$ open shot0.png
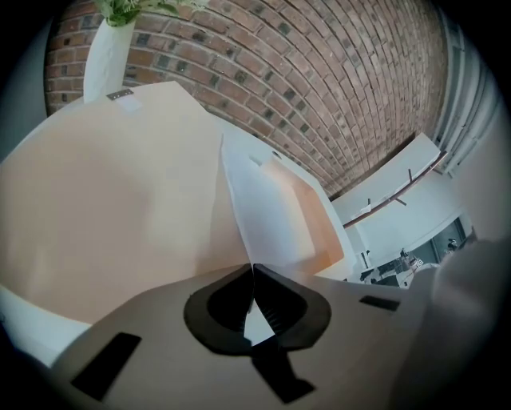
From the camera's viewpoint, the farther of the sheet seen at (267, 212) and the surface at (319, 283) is the sheet seen at (267, 212).
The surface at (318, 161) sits 71.6 centimetres from the camera.
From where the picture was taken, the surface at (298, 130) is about 51.1 centimetres away.
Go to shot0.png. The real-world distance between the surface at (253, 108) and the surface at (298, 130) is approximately 25.0 centimetres.
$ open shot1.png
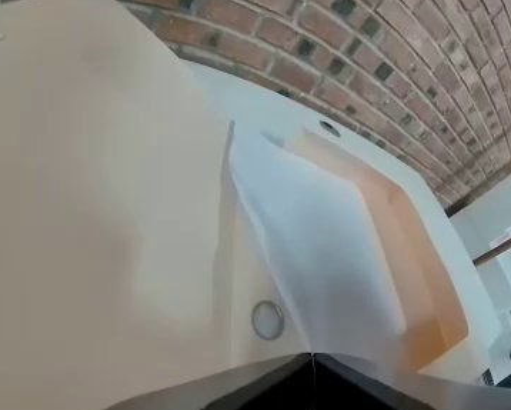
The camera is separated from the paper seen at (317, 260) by 19.8 centimetres.
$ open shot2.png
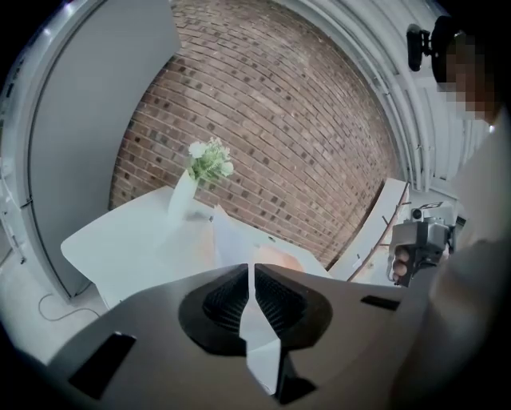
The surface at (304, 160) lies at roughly 73.0 centimetres from the camera.
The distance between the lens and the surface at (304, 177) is 77.0 centimetres.
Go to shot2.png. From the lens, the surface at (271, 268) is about 9.3 centimetres away.
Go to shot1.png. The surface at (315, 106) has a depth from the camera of 51.4 centimetres.
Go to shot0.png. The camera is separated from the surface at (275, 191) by 32.0 centimetres.
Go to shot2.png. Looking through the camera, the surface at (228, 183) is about 67.7 centimetres away.
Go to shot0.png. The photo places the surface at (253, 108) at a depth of 39.6 centimetres.
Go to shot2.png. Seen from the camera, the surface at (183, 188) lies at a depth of 36.8 centimetres.
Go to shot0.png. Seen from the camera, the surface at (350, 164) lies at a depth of 77.9 centimetres.
